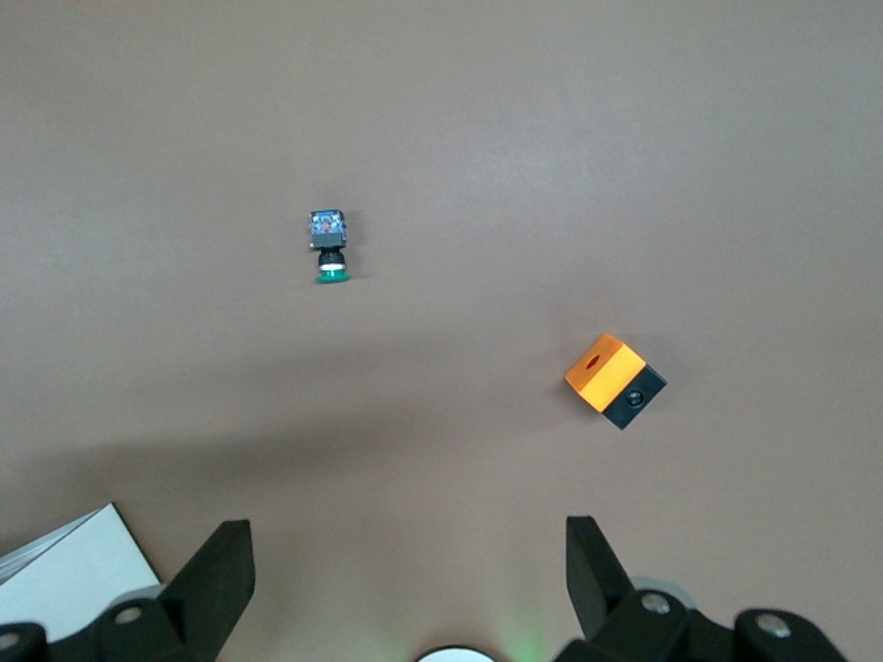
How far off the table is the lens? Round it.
Around 0.62m
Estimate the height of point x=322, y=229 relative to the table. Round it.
Around 0.03m
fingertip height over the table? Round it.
Around 0.47m
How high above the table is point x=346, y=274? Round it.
Around 0.02m
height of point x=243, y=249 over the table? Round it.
Around 0.00m
